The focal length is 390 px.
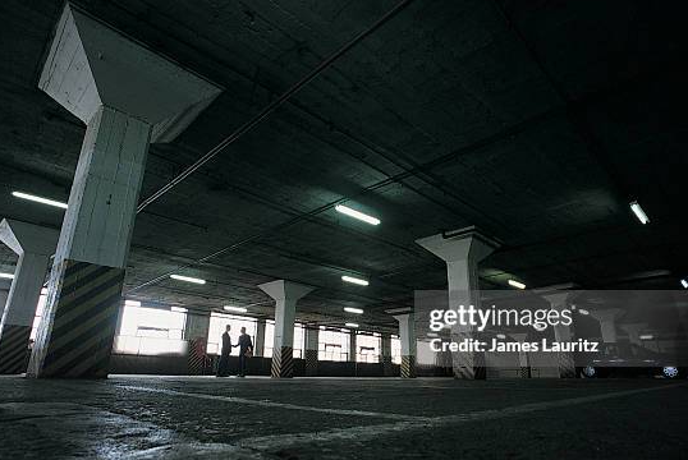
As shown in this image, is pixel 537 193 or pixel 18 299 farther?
pixel 18 299

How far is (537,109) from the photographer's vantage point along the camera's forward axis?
25.7ft

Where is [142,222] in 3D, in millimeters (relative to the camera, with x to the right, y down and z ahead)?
(-7154, -240, 13832)

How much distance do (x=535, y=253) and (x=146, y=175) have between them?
1463 cm

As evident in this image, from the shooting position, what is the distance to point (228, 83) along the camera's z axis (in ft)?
24.4

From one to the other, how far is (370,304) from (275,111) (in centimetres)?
2066

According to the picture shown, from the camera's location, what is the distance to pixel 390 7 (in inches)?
231

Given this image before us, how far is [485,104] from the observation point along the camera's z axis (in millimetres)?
7738

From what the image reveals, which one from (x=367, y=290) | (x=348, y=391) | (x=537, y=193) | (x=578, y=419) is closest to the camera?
(x=578, y=419)

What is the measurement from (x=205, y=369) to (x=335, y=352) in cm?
1657

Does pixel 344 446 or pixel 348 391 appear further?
pixel 348 391

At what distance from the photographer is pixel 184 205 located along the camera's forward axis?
12371 mm

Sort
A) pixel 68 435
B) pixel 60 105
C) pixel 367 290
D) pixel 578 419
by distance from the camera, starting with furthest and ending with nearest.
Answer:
pixel 367 290, pixel 60 105, pixel 578 419, pixel 68 435

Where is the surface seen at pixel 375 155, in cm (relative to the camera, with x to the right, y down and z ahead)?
(76, -181, 951)

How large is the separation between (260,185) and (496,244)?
30.4 feet

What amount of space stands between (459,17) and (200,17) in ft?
13.1

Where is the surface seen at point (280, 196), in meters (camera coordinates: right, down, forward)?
(-1.91, -1.01, 11.76)

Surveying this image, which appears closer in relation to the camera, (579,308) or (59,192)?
(59,192)

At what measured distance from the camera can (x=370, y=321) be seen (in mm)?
33785

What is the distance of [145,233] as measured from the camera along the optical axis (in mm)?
14728

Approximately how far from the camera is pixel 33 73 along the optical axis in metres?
7.36

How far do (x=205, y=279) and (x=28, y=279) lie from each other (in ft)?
27.2

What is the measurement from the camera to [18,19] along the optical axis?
6.30 meters
